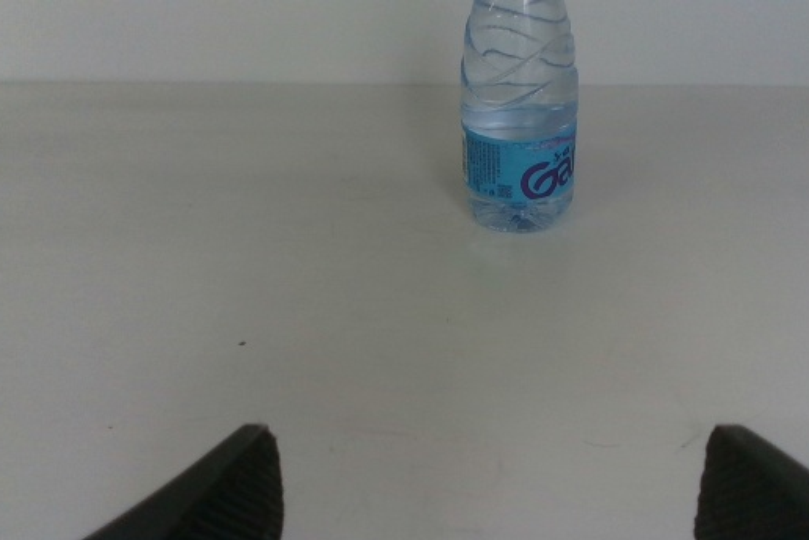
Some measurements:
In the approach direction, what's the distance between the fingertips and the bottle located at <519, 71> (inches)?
11.5 inches
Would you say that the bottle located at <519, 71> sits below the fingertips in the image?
no
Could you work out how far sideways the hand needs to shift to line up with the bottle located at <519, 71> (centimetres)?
2.7 centimetres to the right
